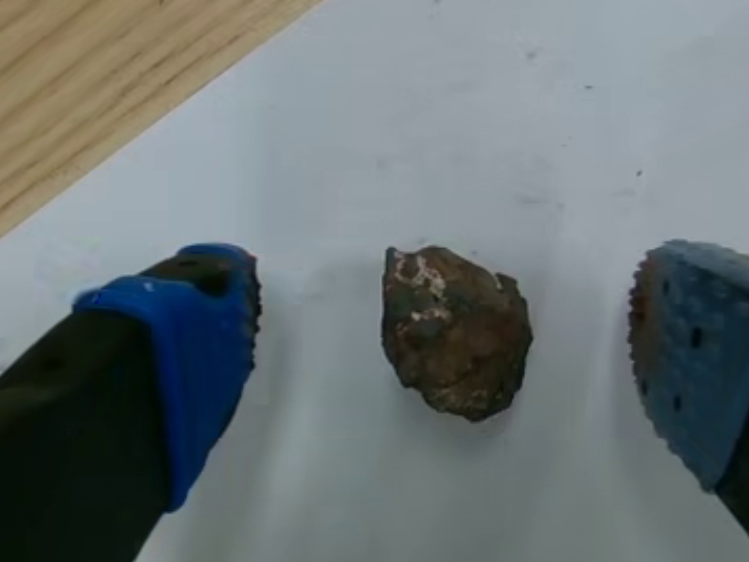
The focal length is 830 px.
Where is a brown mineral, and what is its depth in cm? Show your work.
Location: (456, 317)
Opposite edges: (457, 256), (457, 414)
Apparent size = 414 − 256 = 158 px
Real size ≈ 2.3 cm
Depth = focal length × real size / apparent size = 830 × 2.3 / 158 = 12.1 cm
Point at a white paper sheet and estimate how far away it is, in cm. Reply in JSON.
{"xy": [552, 91], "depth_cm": 12.1}
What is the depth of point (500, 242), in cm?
12.5
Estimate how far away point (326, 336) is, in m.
0.129
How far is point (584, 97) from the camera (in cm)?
12.1
